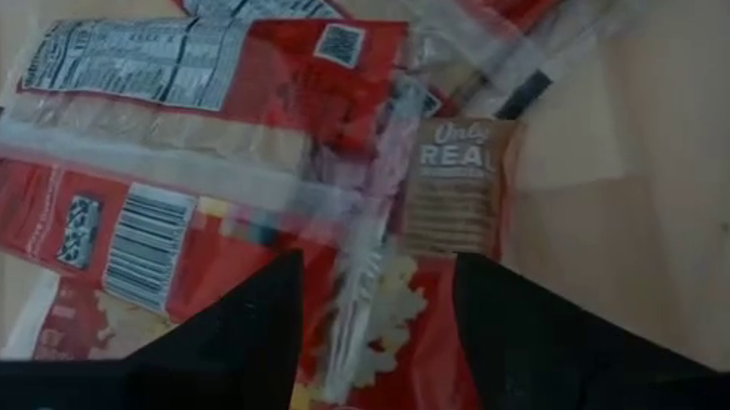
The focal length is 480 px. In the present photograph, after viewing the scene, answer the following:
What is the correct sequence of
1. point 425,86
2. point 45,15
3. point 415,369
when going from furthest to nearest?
point 45,15 > point 425,86 > point 415,369

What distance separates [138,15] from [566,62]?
171 mm

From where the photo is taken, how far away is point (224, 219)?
0.149 metres

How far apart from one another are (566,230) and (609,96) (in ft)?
0.139

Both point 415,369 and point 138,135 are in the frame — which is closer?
point 415,369

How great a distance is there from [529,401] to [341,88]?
10.4 cm

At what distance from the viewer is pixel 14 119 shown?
0.185 m

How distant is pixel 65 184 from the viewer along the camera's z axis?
170mm

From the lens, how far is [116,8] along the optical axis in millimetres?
202

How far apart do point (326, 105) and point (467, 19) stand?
0.054 metres

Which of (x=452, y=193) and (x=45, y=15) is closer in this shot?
(x=452, y=193)

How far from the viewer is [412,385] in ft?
0.425

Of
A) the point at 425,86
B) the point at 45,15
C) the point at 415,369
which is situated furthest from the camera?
the point at 45,15

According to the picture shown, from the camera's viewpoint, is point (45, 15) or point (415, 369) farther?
point (45, 15)

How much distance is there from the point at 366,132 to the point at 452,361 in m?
0.069

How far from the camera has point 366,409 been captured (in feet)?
0.435

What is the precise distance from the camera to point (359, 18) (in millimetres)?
159

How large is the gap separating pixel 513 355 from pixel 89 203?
5.95 inches

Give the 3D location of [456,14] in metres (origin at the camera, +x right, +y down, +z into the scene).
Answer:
(0.030, -0.062, 0.155)

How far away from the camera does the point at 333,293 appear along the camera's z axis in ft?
0.451

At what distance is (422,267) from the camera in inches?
5.30

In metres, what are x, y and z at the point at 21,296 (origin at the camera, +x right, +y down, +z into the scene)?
(-0.145, 0.039, 0.195)

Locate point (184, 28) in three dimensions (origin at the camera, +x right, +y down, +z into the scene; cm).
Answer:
(-6.6, -6.4, 17.0)
